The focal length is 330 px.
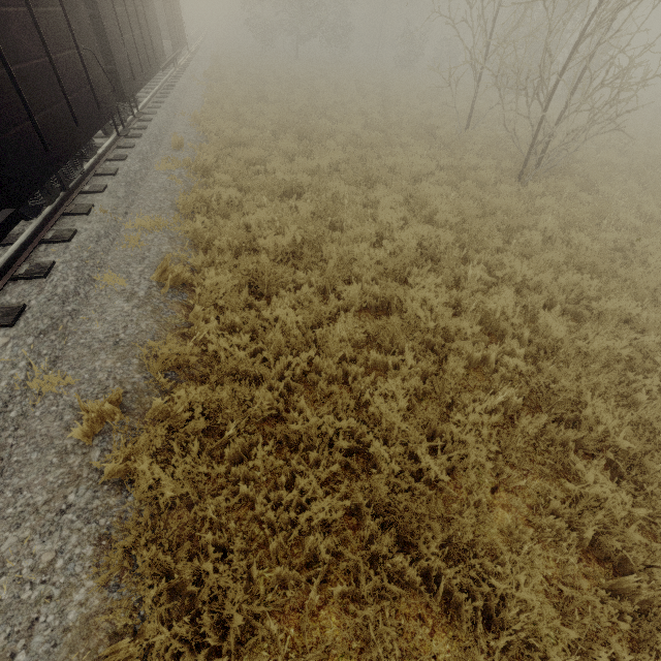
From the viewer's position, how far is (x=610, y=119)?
959 cm

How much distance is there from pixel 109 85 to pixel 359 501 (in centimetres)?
936

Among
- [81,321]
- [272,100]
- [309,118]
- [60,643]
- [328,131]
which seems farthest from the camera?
[272,100]

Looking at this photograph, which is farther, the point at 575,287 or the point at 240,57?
the point at 240,57

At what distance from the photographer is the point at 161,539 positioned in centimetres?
272

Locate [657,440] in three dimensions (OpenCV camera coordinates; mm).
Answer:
(3578, 1204, 3617)

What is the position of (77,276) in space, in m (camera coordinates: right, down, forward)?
(-3.75, -0.81, 4.91)

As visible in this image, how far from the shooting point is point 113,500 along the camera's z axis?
291cm

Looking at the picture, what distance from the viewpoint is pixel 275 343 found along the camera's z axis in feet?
14.6

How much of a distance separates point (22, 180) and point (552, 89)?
467 inches

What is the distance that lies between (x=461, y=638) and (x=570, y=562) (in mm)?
1295

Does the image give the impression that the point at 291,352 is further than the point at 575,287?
No

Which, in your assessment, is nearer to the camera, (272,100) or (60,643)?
(60,643)

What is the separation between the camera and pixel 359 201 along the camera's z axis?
827cm

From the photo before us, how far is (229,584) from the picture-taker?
2361mm

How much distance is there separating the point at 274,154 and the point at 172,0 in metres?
14.3

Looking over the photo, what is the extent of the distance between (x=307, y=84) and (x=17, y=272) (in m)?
22.4

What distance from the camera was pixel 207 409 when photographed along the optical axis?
391 cm

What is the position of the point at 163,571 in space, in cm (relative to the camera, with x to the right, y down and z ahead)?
(-135, 195, 268)

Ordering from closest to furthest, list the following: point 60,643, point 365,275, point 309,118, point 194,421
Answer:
point 60,643, point 194,421, point 365,275, point 309,118

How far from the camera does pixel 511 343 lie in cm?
476

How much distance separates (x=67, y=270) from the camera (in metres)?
4.94

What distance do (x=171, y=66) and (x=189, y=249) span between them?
74.6 ft
